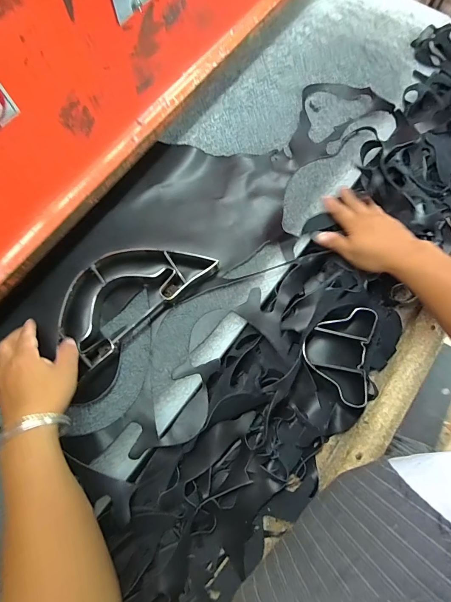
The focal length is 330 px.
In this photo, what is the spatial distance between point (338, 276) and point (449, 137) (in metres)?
0.320

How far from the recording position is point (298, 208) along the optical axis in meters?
0.529

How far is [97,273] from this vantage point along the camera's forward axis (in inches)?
18.19

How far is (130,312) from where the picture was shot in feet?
1.570

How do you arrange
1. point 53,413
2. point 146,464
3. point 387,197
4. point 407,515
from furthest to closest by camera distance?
1. point 387,197
2. point 146,464
3. point 53,413
4. point 407,515

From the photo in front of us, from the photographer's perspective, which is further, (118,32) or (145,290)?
(145,290)

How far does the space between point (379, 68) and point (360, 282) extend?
443 mm

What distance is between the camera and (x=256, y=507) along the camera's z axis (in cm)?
40.9

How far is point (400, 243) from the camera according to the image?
438 millimetres

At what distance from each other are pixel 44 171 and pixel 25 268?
0.126 m

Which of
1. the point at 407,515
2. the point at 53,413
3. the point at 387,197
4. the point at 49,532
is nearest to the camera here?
the point at 407,515

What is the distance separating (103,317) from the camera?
47.1cm

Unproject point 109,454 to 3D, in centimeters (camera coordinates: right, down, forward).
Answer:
(-14.5, 19.2, 41.7)

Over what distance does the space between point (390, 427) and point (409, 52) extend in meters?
0.677

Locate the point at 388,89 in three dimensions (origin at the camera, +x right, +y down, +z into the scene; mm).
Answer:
(296, -384, 604)

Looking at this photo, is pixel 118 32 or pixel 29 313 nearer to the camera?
pixel 118 32

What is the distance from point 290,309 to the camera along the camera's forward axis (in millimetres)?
491

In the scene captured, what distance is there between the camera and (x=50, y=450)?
33.3 centimetres

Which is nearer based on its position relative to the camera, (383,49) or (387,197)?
(387,197)

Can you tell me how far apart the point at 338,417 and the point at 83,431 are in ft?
1.096

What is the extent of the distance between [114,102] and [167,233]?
181mm

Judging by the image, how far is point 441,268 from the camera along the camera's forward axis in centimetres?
40.2

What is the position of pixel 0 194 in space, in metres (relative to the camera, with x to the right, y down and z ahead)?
(-0.258, -0.122, 0.382)
